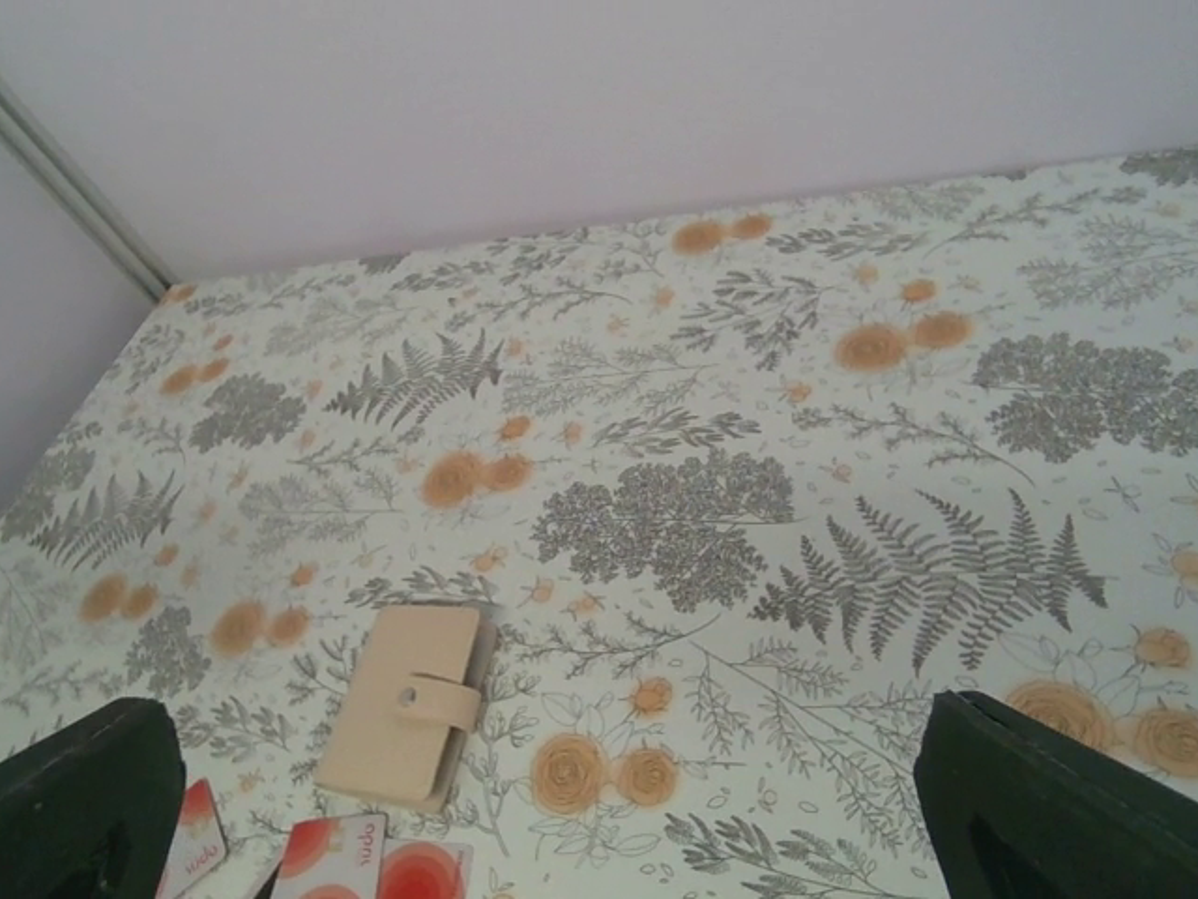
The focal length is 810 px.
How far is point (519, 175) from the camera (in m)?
0.657
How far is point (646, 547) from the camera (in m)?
0.458
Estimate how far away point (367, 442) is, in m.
0.603
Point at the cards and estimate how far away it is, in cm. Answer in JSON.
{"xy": [343, 853], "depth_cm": 40.7}
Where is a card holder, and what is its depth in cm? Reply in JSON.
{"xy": [409, 727], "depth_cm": 42.1}
